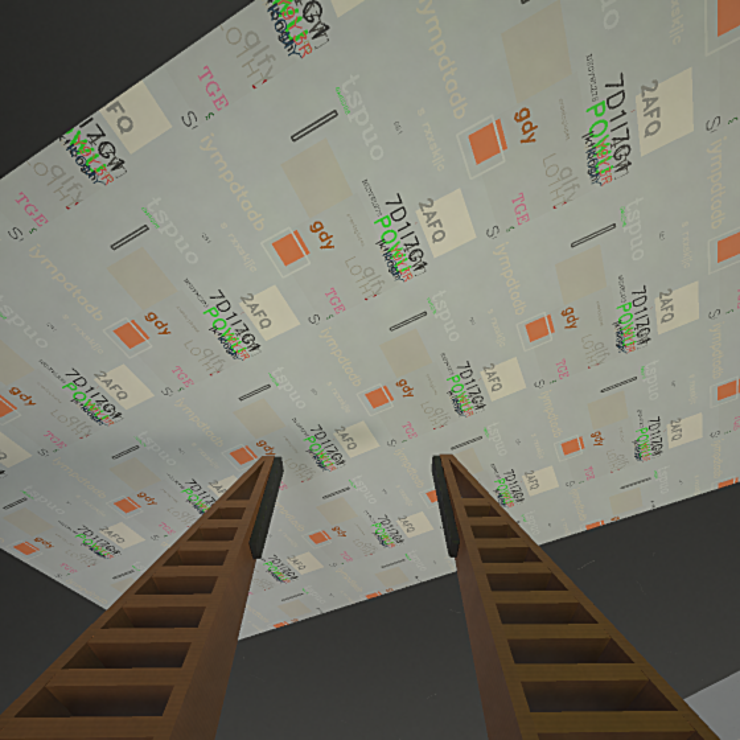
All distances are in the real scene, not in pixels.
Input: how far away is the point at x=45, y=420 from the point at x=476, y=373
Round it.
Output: Roughly 6 inches
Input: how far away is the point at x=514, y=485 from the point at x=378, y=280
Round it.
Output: Roughly 4 inches
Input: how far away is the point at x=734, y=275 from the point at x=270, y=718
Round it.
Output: Roughly 14 inches
